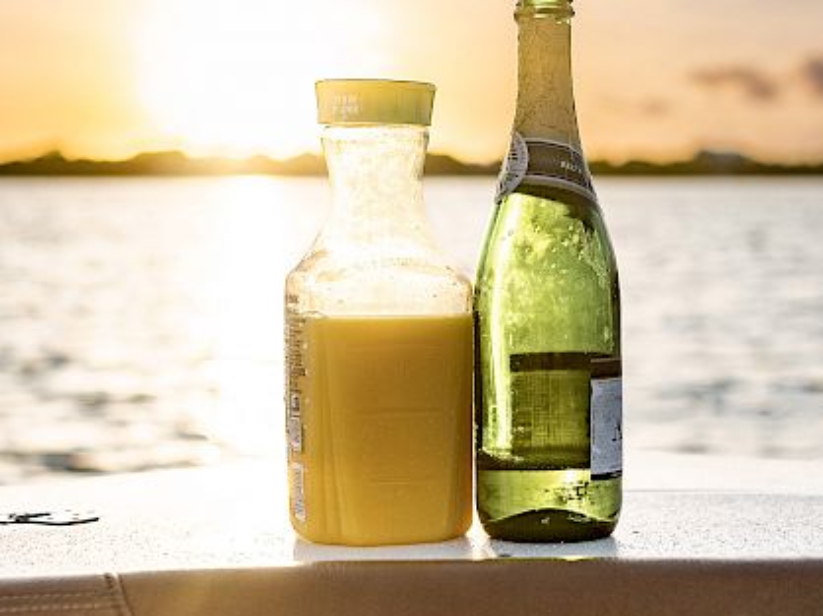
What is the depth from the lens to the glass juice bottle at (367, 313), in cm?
131.5
